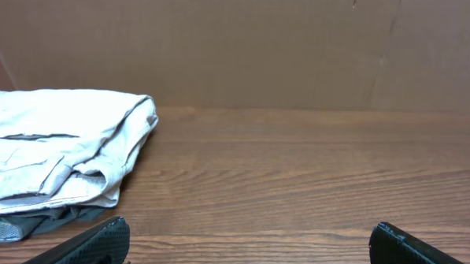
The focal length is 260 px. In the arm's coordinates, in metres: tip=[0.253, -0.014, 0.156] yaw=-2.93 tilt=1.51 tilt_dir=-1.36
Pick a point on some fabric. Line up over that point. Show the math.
Fabric: at (75, 132)
Where the gripper would land: below the image
Gap right in the image ≈ -0.239 m
Gap up in the image ≈ 0.245 m
Image right, in the arm's axes = (cos(yaw), sin(yaw)) = (cos(-2.93), sin(-2.93)) = (-0.978, -0.210)
Image up, in the arm's axes = (-sin(yaw), cos(yaw)) = (0.210, -0.978)
Move = gap right × image right + gap up × image up = -0.239 × (-0.978, -0.210) + 0.245 × (0.210, -0.978) = (0.285, -0.189) m
New position = tip + move = (0.253, -0.014) + (0.285, -0.189) = (0.538, -0.203) m
Length of the move = √(0.285² + (-0.189)²) = 0.342 m
Already lined up (within 0.02 m)? 0.342 ≥ 0.02, so no
